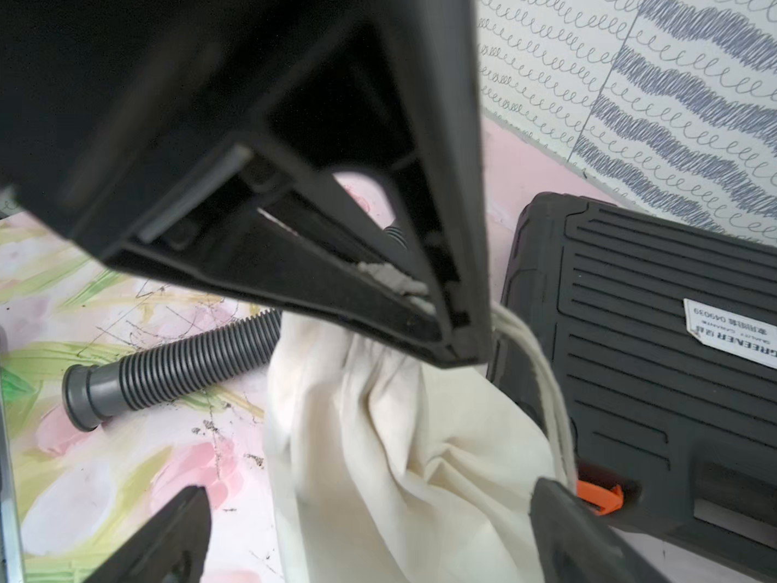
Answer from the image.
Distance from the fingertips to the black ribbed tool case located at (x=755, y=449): 303 millimetres.
